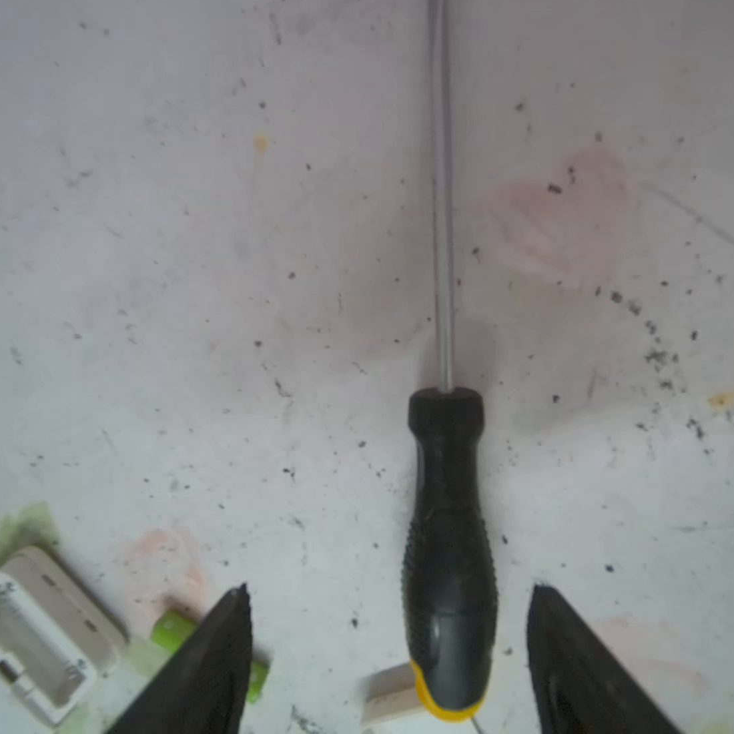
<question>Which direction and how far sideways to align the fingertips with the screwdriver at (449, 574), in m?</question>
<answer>0.017 metres to the right</answer>
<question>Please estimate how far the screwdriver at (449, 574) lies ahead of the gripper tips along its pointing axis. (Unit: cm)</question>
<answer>1.9 centimetres</answer>
